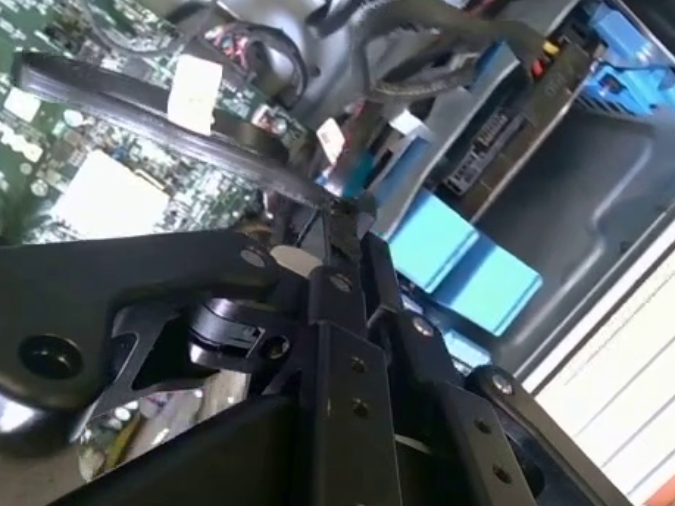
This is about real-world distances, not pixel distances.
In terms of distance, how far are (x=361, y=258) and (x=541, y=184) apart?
14.7cm

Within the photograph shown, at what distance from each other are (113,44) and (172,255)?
220 mm

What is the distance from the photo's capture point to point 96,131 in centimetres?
29.1

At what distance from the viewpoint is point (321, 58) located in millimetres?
305

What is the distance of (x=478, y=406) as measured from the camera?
3.76 inches

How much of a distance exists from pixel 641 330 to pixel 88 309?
39.7cm

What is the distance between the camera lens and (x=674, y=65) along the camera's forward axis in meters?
0.179

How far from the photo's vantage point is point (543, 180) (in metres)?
0.263

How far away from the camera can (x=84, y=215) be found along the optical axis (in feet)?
0.971

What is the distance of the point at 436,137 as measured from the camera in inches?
7.97

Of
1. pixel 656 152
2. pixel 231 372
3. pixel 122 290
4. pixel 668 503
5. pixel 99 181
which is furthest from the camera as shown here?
pixel 668 503

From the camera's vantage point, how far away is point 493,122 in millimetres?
184

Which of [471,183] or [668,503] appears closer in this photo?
[471,183]

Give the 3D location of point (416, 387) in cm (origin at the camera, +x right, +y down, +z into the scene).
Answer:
(1.4, 2.4, 10.3)

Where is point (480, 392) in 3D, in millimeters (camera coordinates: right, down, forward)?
(27, 27, 111)

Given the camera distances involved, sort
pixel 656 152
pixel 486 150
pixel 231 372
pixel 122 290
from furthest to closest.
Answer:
pixel 656 152
pixel 486 150
pixel 231 372
pixel 122 290

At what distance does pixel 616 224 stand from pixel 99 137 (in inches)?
9.42

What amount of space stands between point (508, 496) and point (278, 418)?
3.3 cm

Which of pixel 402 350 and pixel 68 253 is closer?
pixel 68 253

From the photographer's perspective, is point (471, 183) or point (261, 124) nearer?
point (471, 183)

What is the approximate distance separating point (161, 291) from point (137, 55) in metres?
0.227

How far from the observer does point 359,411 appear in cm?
8.4

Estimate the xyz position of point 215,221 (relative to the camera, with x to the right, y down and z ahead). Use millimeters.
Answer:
(-66, -17, 313)
